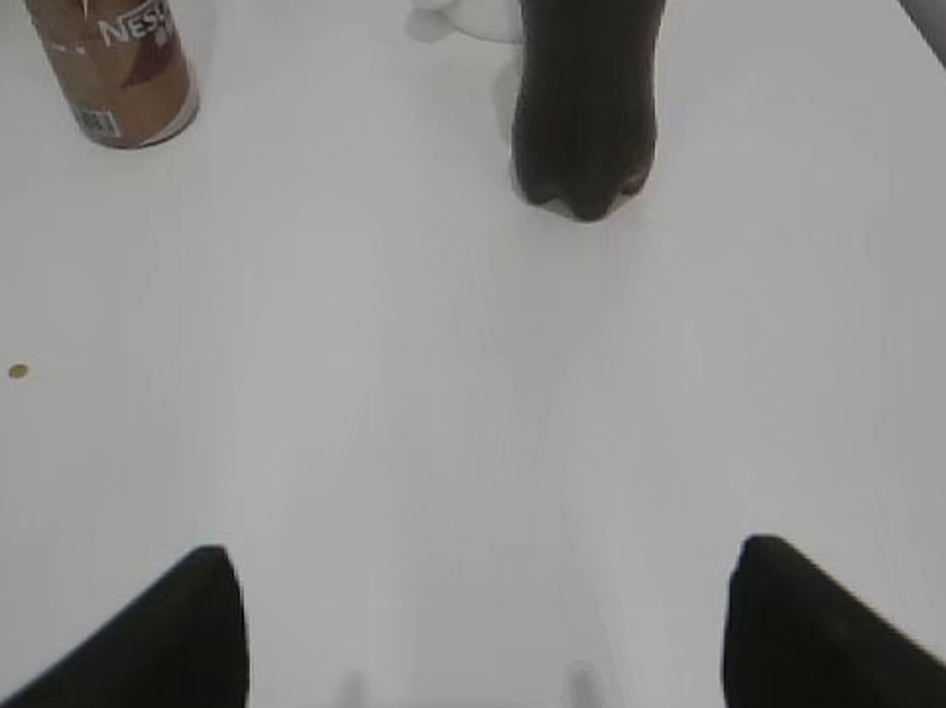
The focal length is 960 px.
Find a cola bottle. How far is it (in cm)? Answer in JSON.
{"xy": [585, 124], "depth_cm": 37.4}
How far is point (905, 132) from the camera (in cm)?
44.1
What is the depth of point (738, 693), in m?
0.12
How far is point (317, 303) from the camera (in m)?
0.39
